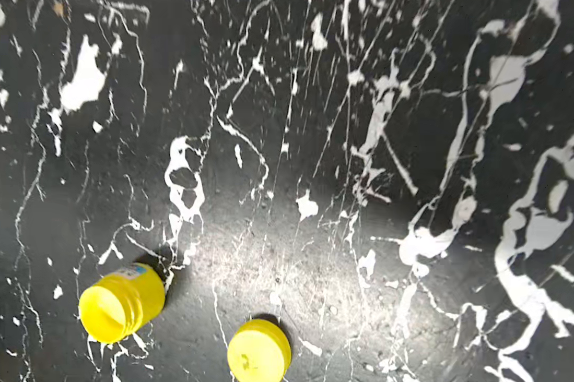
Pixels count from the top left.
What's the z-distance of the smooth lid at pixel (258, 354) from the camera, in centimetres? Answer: 18.5 centimetres
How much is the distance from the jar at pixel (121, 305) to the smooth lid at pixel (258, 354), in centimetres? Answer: 7.4 centimetres
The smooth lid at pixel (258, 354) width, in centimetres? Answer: 3.6 centimetres
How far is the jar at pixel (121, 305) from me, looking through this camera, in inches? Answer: 7.0 inches
